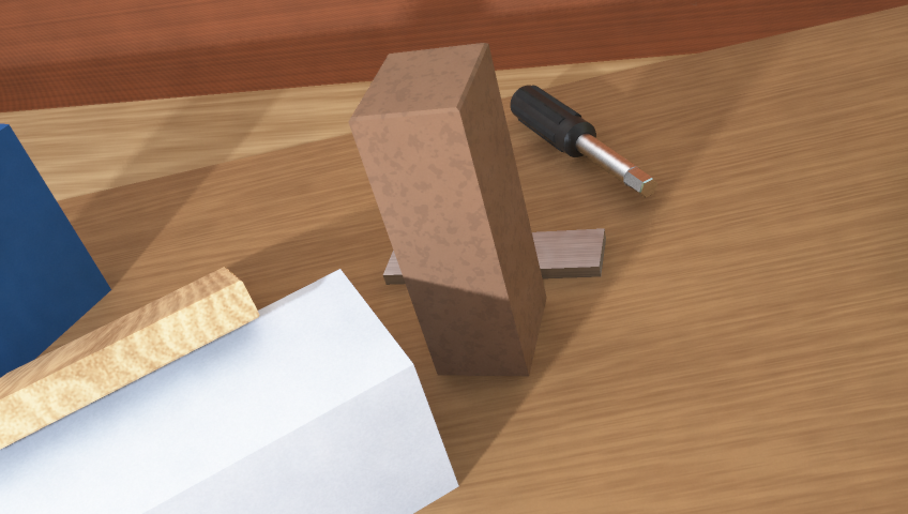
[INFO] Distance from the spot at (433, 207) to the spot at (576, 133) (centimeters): 12.7
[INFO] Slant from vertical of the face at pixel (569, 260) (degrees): 90
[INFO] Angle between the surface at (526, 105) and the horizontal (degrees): 52
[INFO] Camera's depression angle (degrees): 37
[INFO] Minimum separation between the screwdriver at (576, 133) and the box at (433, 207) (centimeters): 5.3
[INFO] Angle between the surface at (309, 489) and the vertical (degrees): 0
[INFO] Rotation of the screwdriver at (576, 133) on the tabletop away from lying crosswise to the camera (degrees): 64
